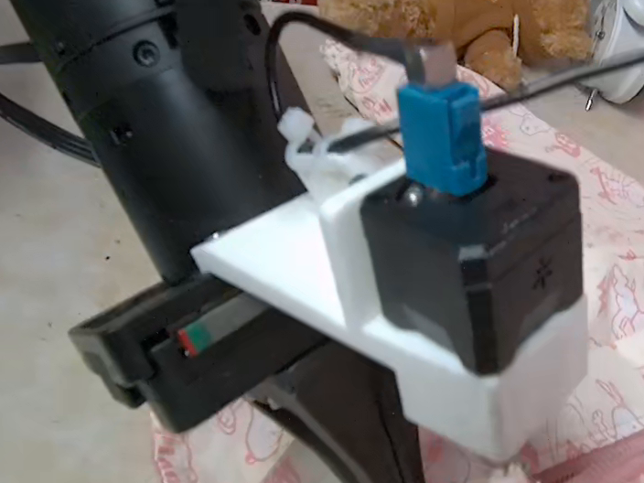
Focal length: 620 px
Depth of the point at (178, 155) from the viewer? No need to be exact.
18 cm

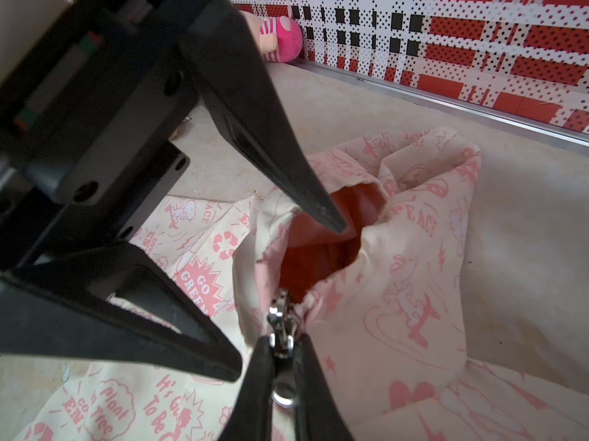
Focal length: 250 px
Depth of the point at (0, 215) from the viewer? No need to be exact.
6 cm

